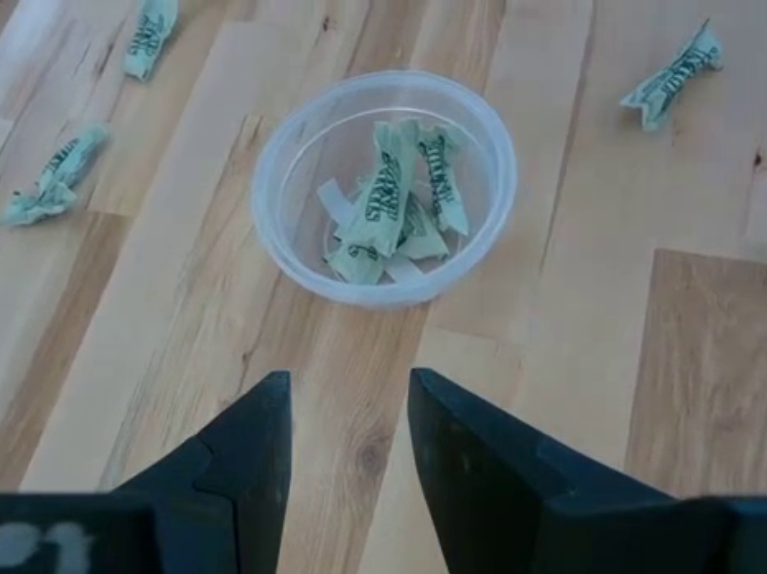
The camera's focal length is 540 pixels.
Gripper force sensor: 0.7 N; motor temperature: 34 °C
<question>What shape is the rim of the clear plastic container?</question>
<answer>The rim of the container is round.</answer>
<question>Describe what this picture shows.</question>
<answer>A gripper's two dark jaws point toward a clear plastic container holding small pale green wrapped items on a wooden surface, with three more of the items lying around it.</answer>
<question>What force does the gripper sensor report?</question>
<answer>0.7 N</answer>
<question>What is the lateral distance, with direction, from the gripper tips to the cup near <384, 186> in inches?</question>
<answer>0.9 in to the right</answer>
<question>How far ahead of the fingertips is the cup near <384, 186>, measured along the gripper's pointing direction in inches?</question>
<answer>5.6 in</answer>
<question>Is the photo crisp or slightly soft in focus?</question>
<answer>Slightly soft</answer>
